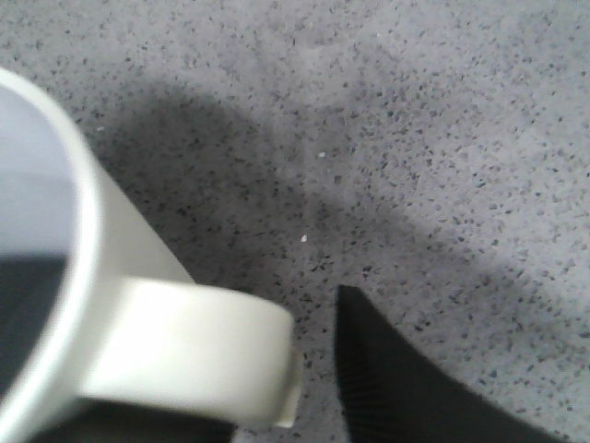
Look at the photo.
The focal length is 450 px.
### Along the viewing direction, how far away is the surface at column 477, row 79?
A) 19.1 centimeters B) 10.2 centimeters
A)

### Let me know whether the surface at column 456, row 211 is farther from the camera than 40 centimeters.
A) Yes B) No
B)

### Tell me the distance from the viewpoint to the surface at column 374, row 30.
A) 10.2 centimeters B) 39.6 centimeters C) 20.1 centimeters D) 78.3 centimeters
C)

